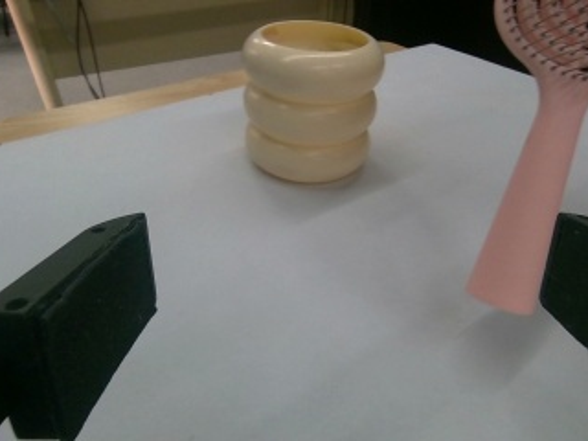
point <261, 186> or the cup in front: The cup.
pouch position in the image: Not in view.
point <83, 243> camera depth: 3 inches.
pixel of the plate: Not in the image.
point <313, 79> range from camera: 10 inches.
